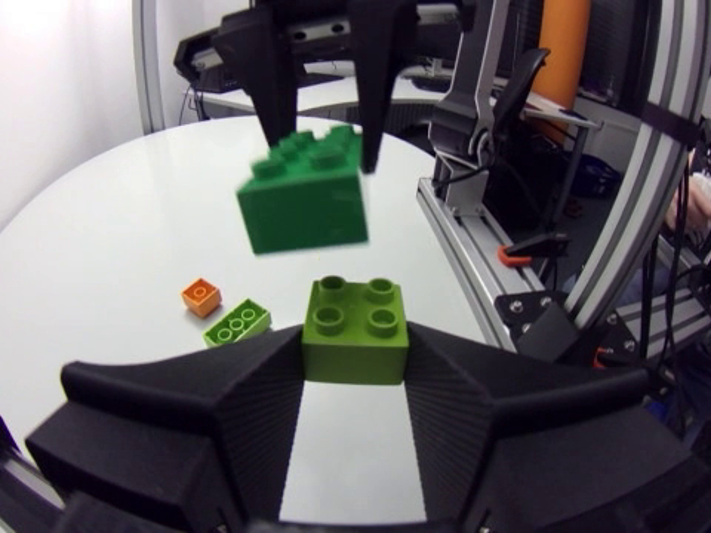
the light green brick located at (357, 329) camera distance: 4 in
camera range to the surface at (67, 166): 26 in
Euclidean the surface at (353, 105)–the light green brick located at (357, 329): 44 in
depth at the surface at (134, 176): 23 in
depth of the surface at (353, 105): 42 in
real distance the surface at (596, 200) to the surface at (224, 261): 110 in
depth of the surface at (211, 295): 13 in
